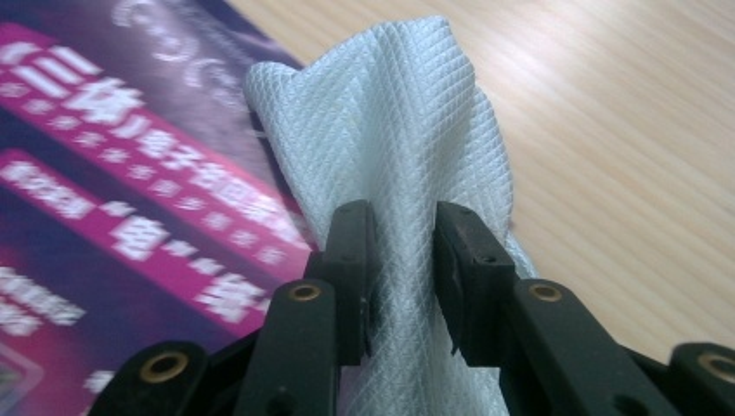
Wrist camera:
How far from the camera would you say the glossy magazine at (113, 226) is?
Close to 11.0 centimetres.
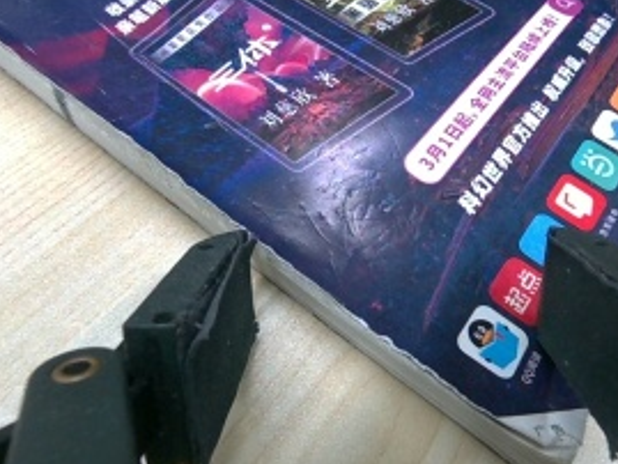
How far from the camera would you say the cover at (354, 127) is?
Close to 11.2 centimetres.
